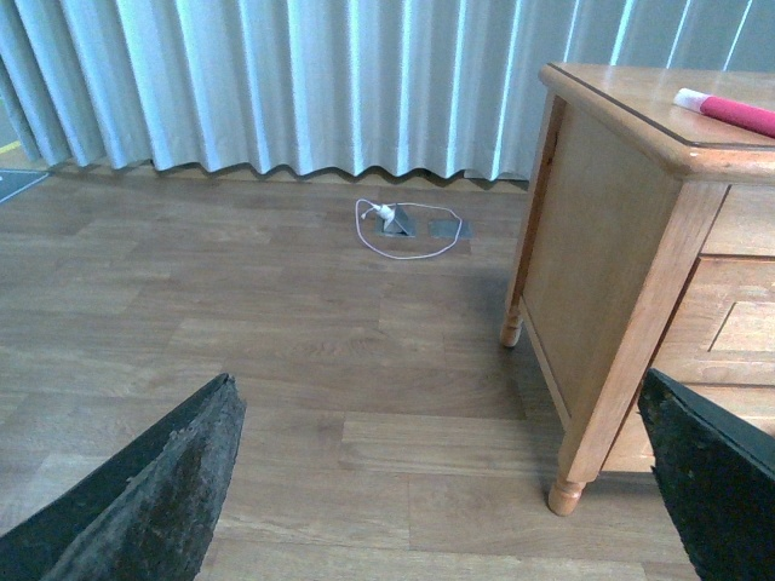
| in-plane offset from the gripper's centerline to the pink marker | 0.29 m right, 0.00 m up. |
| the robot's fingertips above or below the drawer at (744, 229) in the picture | Below. |
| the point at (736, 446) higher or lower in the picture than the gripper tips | Lower. |
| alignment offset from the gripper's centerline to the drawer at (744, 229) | 0.29 m right, 0.08 m down. |
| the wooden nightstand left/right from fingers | 0.22 m right. |
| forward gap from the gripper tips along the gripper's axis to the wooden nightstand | 0.31 m. |
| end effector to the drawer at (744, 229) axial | 0.30 m. |
